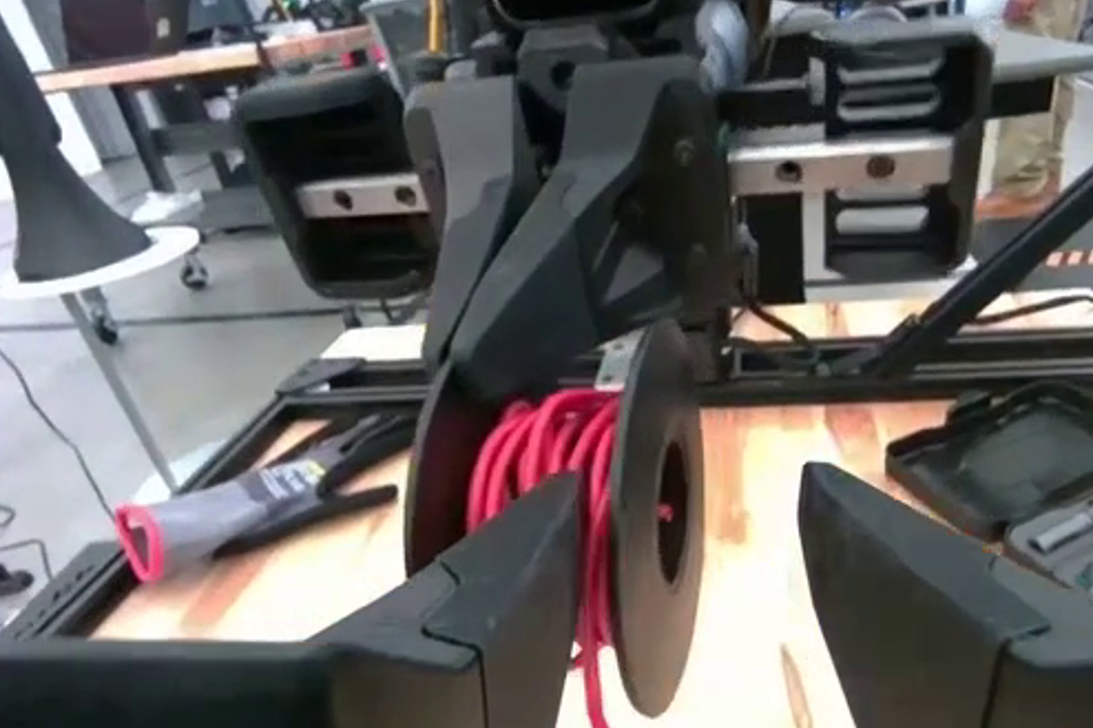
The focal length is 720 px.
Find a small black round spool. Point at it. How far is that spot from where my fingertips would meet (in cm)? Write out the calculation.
Where the fingertips would meet: pixel (701, 500), depth: about 11.0 cm
Small black round spool: pixel (656, 470), depth: about 12.0 cm
Forward = object depth - fingertip depth = 12.0 - 11.0 = 1.0 cm
Right of the fingertips: about -0.6 cm
Down from the fingertips: about -0.3 cm
Total distance = sqrt(forward^2 + right^2 + down^2) = sqrt(1.0^2 + (-0.6)^2 + (-0.3)^2) = 1.2 cm
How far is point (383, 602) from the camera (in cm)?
6.4
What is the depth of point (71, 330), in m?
3.317
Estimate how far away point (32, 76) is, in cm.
152.6
